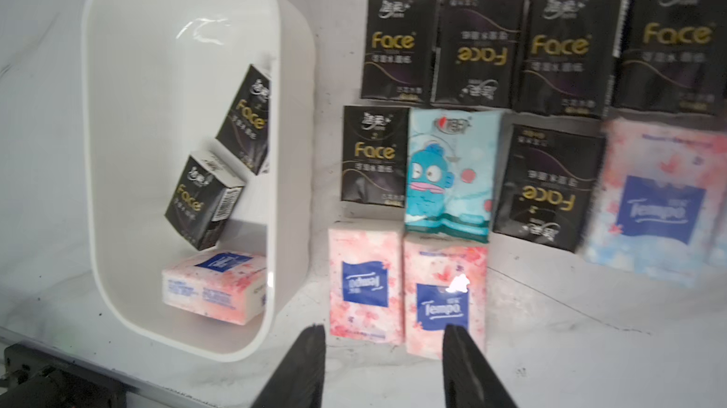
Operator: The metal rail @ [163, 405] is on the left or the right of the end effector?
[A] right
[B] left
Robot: B
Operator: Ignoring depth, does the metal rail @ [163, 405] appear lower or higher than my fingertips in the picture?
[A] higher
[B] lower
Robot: B
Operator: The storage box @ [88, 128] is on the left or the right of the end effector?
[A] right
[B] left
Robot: B
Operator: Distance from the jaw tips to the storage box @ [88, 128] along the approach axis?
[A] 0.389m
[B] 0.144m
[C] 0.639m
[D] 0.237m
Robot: B
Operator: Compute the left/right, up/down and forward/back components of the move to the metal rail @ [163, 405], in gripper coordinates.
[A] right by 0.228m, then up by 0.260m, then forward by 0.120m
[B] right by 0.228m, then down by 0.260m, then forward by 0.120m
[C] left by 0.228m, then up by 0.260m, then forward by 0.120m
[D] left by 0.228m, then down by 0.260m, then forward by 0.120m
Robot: D
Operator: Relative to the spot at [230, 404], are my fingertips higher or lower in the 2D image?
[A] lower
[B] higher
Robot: B
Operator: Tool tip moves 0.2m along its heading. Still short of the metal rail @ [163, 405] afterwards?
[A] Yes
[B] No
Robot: B
